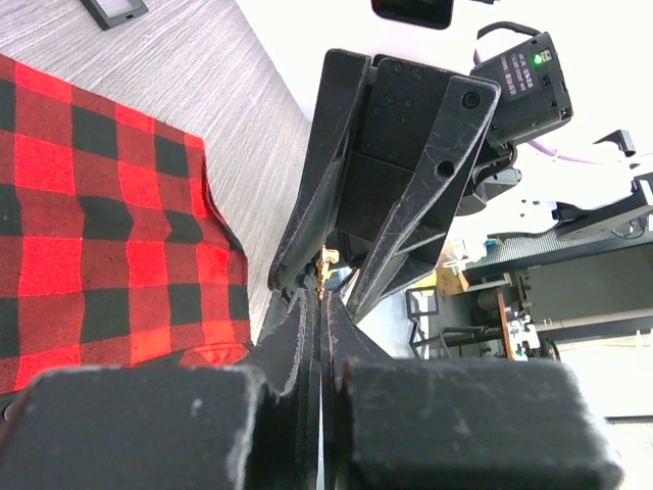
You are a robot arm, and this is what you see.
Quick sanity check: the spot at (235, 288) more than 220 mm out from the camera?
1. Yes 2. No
1.

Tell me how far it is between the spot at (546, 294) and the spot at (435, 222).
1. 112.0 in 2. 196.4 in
2.

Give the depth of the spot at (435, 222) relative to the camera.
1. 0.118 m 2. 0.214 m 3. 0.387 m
2.

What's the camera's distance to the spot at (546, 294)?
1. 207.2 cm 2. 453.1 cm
2.

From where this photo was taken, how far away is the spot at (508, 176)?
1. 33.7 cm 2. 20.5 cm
1.

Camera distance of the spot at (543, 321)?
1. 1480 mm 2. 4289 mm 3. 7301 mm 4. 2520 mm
2.

